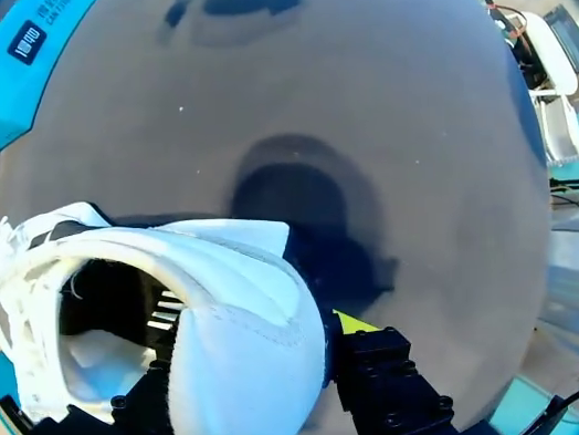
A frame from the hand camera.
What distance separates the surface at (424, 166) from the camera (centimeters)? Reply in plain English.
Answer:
Close to 14.1 centimetres.
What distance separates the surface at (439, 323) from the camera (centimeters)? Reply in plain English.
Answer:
Close to 14.0 centimetres.
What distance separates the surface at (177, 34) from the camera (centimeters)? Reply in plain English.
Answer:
Close to 13.9 centimetres.
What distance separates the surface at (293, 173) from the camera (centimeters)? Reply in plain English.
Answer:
Close to 13.8 centimetres.
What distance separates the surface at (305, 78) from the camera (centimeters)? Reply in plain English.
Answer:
Close to 14.0 centimetres.
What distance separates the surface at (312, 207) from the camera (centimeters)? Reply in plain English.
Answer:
Close to 13.8 centimetres.
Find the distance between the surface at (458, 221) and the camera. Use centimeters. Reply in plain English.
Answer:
Around 14.1 centimetres.
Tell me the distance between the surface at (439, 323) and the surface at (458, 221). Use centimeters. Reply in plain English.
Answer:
That's roughly 7.9 centimetres.
